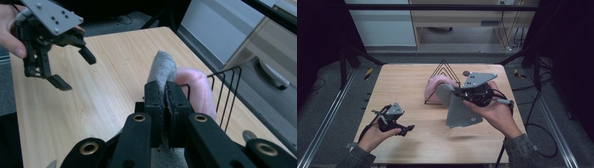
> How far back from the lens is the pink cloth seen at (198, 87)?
Maybe 0.249 m.
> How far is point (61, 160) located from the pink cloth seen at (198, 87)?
roughly 0.302 m
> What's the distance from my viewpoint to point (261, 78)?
The camera is 1.612 m from point (261, 78).
